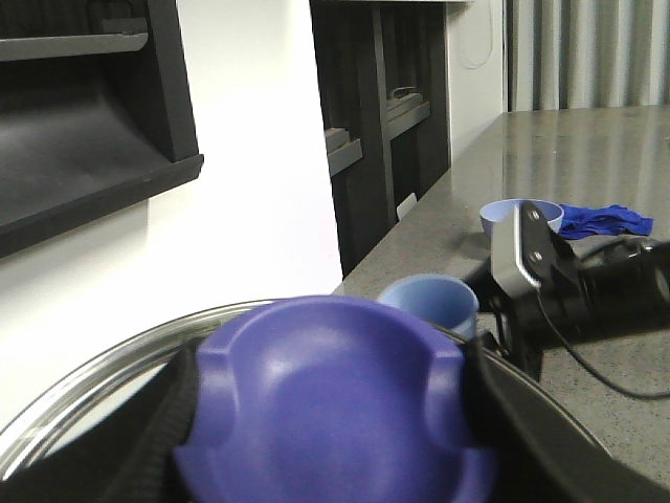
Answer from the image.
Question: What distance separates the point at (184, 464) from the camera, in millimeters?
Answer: 72 millimeters

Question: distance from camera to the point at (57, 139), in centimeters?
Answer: 39.2 centimeters

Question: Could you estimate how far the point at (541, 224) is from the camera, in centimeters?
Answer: 36.3 centimeters

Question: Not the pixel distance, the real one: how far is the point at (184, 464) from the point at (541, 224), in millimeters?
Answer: 337 millimeters

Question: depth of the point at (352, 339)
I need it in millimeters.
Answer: 110 millimeters

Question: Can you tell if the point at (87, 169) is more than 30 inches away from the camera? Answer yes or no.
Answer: no

